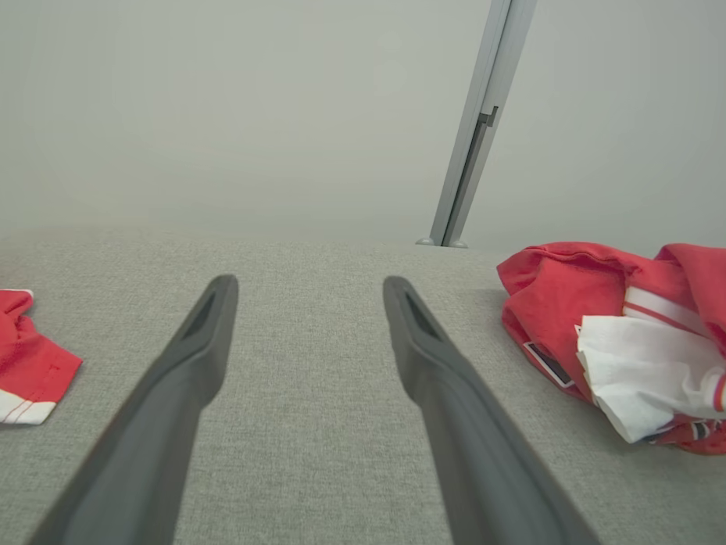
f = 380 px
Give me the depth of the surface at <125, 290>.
approximately 30.9 centimeters
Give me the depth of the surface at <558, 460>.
approximately 23.7 centimeters
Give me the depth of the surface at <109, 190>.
approximately 68.2 centimeters
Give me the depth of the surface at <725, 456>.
approximately 25.9 centimeters
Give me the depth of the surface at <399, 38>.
approximately 60.7 centimeters
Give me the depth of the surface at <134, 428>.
approximately 6.1 centimeters
